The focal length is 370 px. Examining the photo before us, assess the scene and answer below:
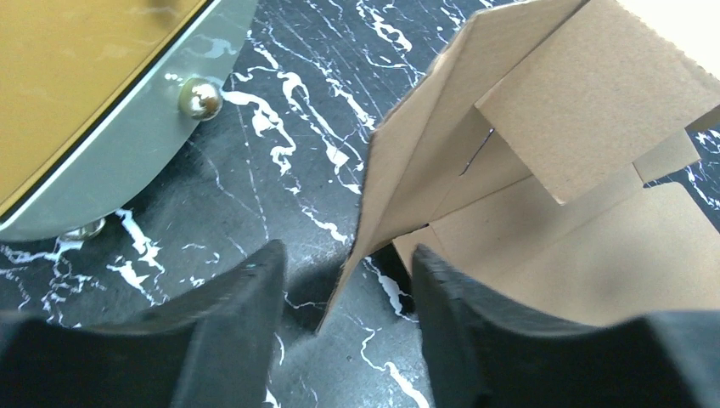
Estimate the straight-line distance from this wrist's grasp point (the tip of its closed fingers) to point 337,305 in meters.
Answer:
0.10

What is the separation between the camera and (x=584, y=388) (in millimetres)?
43

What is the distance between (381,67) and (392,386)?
26.4cm

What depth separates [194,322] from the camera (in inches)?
2.76

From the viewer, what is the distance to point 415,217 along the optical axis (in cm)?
25.1

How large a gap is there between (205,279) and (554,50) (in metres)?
0.21

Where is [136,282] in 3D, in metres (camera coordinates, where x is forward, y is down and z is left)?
(0.209, 0.043, 0.124)

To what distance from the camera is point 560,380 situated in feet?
0.16

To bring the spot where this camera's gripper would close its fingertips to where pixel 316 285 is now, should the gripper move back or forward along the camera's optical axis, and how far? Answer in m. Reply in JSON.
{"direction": "forward", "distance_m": 0.091}

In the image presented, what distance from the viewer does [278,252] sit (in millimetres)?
131

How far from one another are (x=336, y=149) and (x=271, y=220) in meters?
0.08

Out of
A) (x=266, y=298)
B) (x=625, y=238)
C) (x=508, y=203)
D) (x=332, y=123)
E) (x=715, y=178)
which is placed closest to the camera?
(x=266, y=298)

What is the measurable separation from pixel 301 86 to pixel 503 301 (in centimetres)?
25.8

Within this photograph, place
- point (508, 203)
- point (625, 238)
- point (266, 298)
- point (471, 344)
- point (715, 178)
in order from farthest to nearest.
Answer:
point (715, 178) → point (625, 238) → point (508, 203) → point (266, 298) → point (471, 344)

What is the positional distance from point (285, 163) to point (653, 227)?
1.195 ft

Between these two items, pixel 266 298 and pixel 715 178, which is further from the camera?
pixel 715 178

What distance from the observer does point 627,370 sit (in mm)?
37

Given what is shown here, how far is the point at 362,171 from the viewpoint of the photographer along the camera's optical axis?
28.6 cm

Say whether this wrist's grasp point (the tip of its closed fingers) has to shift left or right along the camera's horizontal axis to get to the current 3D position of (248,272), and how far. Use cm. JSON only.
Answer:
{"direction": "left", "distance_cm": 2.9}

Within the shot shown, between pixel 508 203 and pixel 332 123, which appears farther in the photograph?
pixel 508 203

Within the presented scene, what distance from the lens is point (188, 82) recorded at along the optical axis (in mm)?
193

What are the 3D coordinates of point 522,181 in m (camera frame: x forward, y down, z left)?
(0.330, -0.023, -0.152)

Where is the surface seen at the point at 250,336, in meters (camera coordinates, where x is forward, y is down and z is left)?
(0.096, 0.034, 0.027)

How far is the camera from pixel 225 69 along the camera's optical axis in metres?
0.24

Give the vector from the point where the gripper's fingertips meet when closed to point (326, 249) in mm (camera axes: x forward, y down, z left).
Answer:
(102, 11, 16)

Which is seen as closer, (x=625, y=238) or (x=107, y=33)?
(x=107, y=33)

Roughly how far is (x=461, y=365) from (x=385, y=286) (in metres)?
0.18
